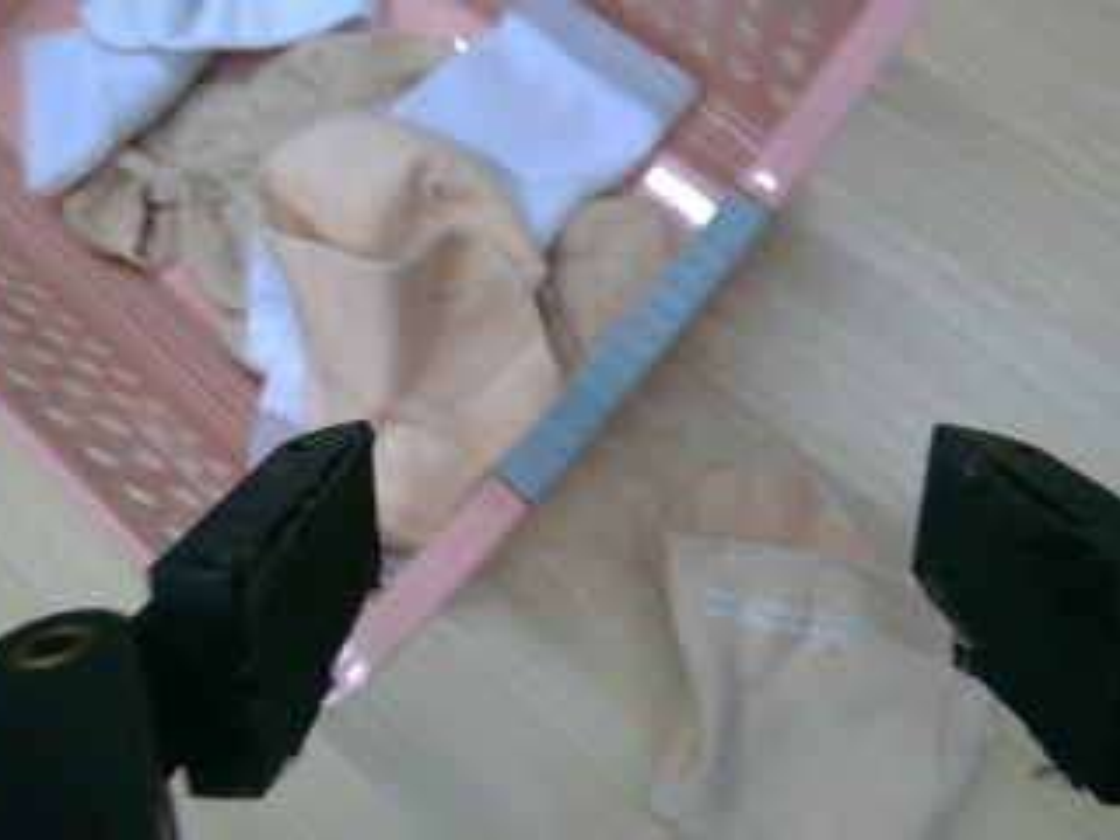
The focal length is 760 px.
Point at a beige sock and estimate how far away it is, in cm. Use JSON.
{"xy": [831, 736], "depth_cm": 21.7}
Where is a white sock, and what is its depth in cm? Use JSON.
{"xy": [558, 96], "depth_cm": 24.8}
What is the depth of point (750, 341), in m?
0.239
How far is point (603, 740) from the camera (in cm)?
22.5
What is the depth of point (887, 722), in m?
0.216
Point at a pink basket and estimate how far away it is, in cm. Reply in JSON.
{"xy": [78, 341], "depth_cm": 23.6}
